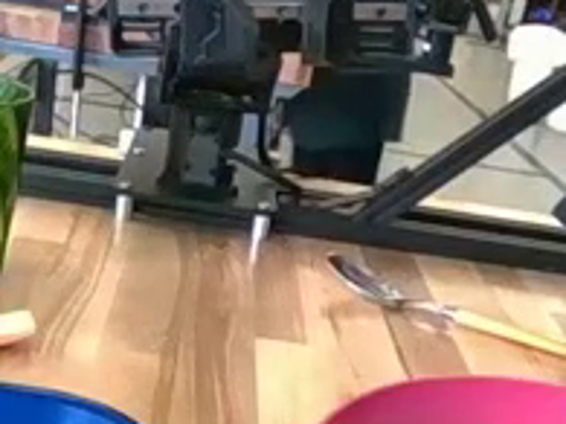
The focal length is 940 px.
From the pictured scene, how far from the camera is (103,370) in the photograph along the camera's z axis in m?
0.493

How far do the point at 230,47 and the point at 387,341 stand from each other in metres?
0.205

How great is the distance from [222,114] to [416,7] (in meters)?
0.201

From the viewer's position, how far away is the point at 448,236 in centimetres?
77.4

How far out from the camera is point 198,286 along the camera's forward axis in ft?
2.061

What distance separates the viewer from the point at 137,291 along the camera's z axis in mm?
601

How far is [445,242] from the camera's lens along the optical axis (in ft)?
2.544

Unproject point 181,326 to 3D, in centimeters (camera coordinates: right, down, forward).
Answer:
(-6.1, 7.0, 56.2)

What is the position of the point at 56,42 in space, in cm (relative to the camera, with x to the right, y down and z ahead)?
(-40.5, -29.9, 173.7)

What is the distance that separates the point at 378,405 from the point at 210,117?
35.3 centimetres

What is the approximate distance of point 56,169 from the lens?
29.65 inches

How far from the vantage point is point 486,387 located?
46.8 cm

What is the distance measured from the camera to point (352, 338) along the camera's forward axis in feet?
1.922

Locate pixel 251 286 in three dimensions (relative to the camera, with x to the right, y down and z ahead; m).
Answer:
(-0.022, 0.052, 0.644)

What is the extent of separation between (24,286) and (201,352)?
12.8 centimetres

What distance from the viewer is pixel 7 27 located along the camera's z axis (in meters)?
1.728

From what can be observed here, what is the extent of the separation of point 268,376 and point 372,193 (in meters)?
0.289
